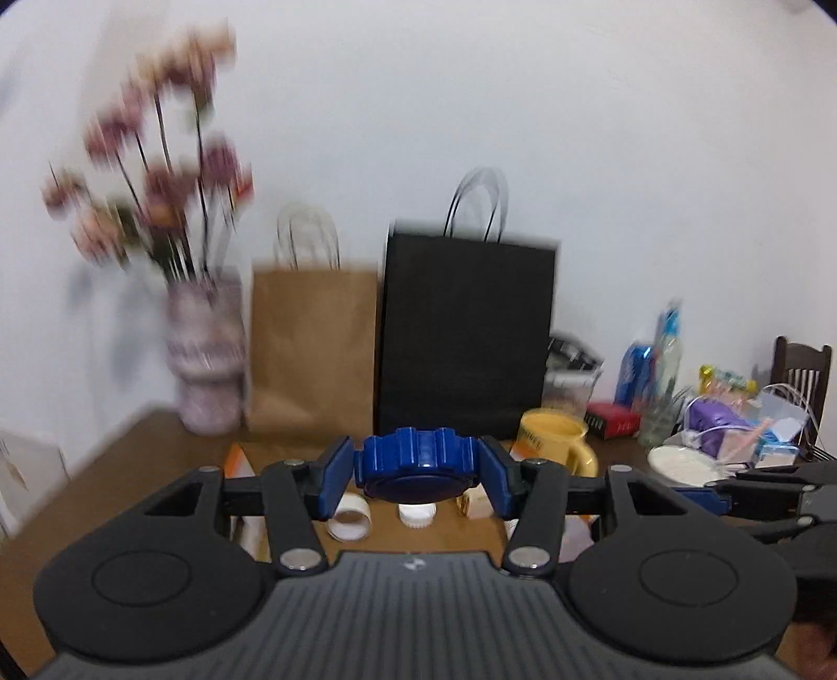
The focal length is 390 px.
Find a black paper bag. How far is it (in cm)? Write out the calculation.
Pixel: (466, 305)
Edge pixels: (381, 330), (547, 344)
Span in the image = sqrt((547 - 381)**2 + (344 - 330)**2) = 167 px
True span ~ 25.3 cm
Depth = focal length * true span / span in the image = 390 * 25.3 / 167 = 59.1 cm
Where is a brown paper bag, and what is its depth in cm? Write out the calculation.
Pixel: (312, 336)
Edge pixels: (309, 438), (316, 265)
Span in the image = sqrt((316 - 309)**2 + (438 - 265)**2) = 173 px
True span ~ 26.9 cm
Depth = focal length * true span / span in the image = 390 * 26.9 / 173 = 60.6 cm
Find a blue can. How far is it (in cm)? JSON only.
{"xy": [637, 362], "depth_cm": 69.5}
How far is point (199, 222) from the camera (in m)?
0.51
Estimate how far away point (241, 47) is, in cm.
51.3
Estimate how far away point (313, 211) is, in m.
0.60
